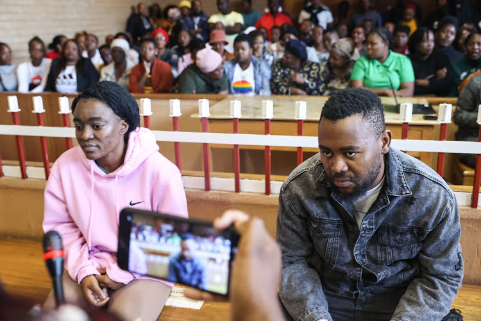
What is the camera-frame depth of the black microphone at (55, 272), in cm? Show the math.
Opposite edges: (53, 230), (56, 306)
Real span parallel to the image plane ≈ 14.4 cm
Span in pixels = sqrt((56 - 53)^2 + (306 - 230)^2) = 76 px
Focal length ≈ 440 px
Depth = focal length * real span / span in pixels = 440 * 14.4 / 76 = 83.4 cm
